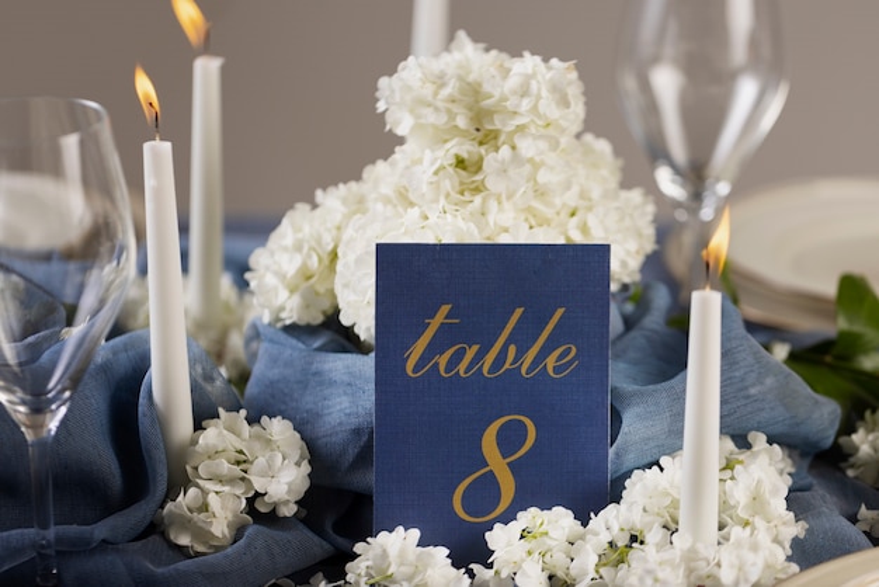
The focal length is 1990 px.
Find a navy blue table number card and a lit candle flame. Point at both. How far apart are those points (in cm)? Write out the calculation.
Navy blue table number card: at (489, 386), depth ≈ 109.1 cm
Lit candle flame: at (718, 246), depth ≈ 101.3 cm
Offset in the image plane ≈ 13.7 cm
Depth offset = 109.1 − 101.3 = 7.8 cm
Total distance = √(offset in the image plane² + depth offset²) = √(13.7² + 7.8²) = 15.8 cm
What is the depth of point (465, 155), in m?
1.17
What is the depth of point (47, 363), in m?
1.01
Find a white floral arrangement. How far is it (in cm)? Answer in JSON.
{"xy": [457, 184], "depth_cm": 116.3}
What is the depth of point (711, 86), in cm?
141.4
